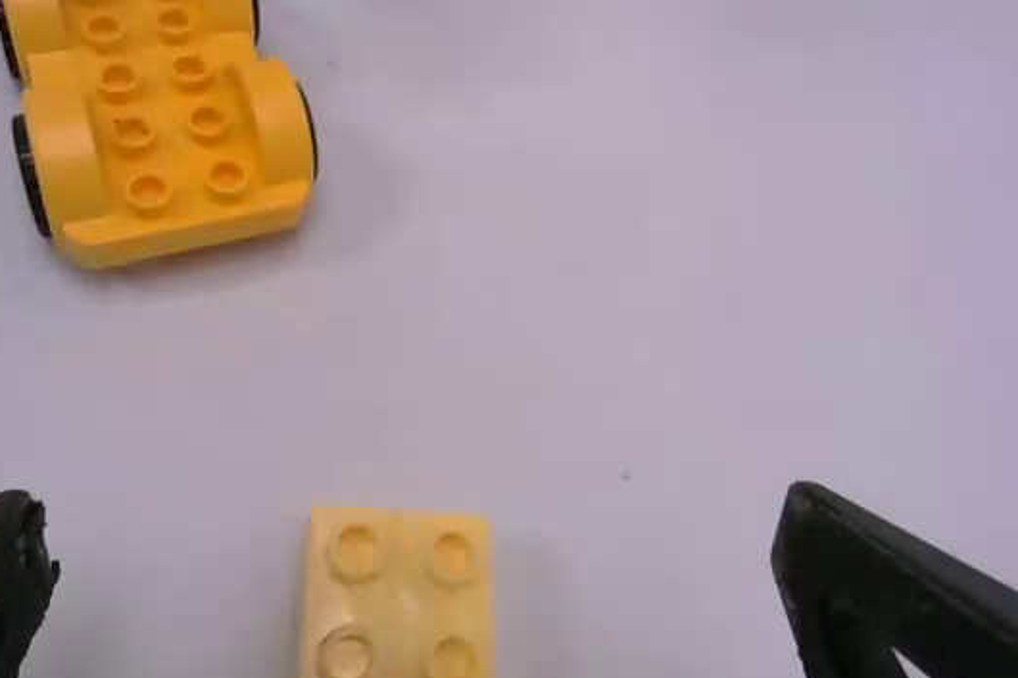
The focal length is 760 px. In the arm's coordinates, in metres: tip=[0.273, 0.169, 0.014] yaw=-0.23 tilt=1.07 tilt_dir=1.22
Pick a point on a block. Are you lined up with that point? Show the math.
Block: at (396, 615)
Where the gripper would land if it went straight down: (366, 586)
Offset right in the picture ≈ 0.005 m
Offset up in the picture ≈ -0.005 m
Picture right, in the arm's axes = (cos(yaw), sin(yaw)) = (cos(-0.23), sin(-0.23)) = (0.974, -0.228)
Picture up, in the arm's axes = (-sin(yaw), cos(yaw)) = (0.228, 0.974)
Move = offset right × picture right + offset up × picture up = 0.005 × (0.974, -0.228) + (-0.005) × (0.228, 0.974) = (0.004, -0.006) m
Target = tip + move = (0.273, 0.169) + (0.004, -0.006) = (0.277, 0.163) m
Length of the move = √(0.004² + (-0.006)²) = 0.007 m
Lined up (within 0.02 m)? 0.007 < 0.02, so yes
